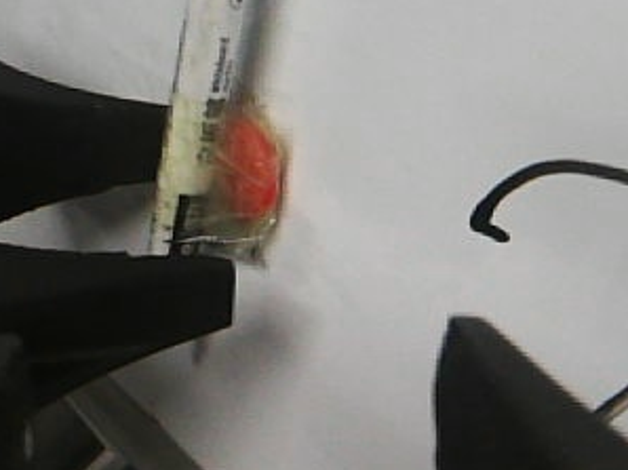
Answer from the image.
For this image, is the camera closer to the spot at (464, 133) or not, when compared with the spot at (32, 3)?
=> yes
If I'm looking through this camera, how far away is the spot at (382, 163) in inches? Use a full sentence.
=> From the lens, the spot at (382, 163) is about 10.2 inches away.
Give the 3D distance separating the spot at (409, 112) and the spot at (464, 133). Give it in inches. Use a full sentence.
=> The direct distance between the spot at (409, 112) and the spot at (464, 133) works out to 0.7 inches.
